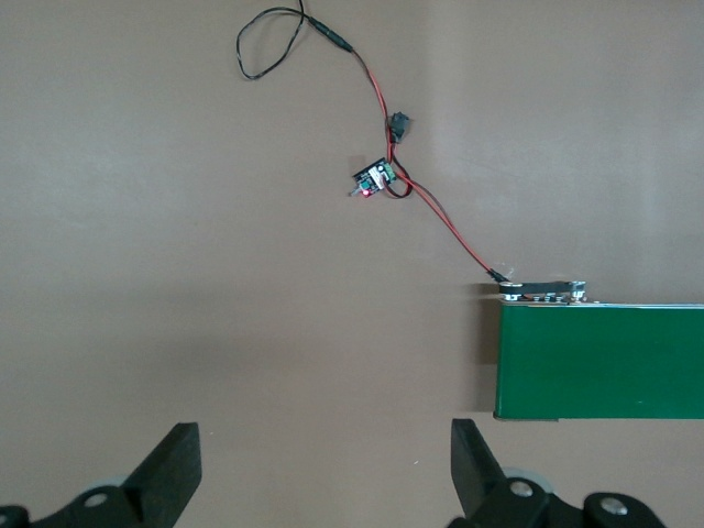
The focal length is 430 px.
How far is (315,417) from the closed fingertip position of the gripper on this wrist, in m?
0.486

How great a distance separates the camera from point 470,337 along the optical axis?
0.610m

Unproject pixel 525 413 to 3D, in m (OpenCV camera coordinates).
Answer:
(0.220, 0.187, 0.550)

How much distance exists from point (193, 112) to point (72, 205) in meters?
0.212

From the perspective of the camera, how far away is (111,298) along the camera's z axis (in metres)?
0.600

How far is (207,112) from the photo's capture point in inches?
22.53

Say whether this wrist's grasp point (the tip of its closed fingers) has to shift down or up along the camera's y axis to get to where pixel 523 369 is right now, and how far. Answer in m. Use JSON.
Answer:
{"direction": "down", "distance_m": 0.066}

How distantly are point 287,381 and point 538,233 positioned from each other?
1.354 ft

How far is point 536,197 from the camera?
588mm

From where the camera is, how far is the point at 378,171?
22.56 inches

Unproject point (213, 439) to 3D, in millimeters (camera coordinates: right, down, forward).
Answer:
(-209, 251, 625)

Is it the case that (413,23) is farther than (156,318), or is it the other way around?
(156,318)

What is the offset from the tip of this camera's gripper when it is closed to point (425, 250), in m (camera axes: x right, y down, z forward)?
(0.107, -0.088, 0.432)

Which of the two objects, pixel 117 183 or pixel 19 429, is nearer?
pixel 117 183

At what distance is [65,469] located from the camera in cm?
62.7

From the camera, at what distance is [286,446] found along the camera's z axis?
2.058 ft

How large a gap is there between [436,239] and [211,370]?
0.371m

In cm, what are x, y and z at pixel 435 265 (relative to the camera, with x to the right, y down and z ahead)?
(11.1, -0.5, 59.8)

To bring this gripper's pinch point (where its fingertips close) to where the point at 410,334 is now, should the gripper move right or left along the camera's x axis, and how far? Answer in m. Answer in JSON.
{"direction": "right", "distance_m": 0.089}

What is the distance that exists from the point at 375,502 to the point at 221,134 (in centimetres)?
57.7

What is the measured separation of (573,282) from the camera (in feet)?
1.842

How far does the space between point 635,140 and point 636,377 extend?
0.320m

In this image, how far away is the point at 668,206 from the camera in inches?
23.23

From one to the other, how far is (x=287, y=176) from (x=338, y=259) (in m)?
0.133
